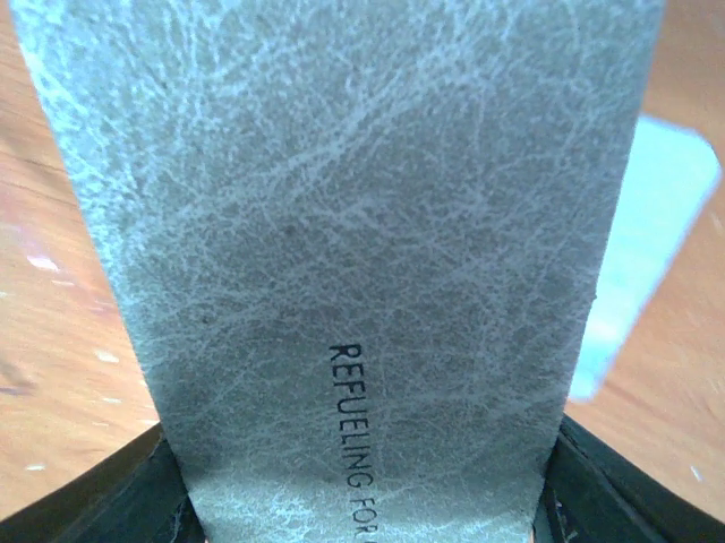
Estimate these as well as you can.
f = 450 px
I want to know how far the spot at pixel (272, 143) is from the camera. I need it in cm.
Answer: That's 5.1 cm.
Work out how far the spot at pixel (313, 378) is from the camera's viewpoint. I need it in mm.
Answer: About 69 mm.
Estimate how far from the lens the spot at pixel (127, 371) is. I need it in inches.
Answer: 11.1 in or so.
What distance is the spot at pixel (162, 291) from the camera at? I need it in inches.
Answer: It's about 2.4 in away.
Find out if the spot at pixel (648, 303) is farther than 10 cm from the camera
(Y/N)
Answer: Y
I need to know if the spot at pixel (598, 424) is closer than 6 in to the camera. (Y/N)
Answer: N
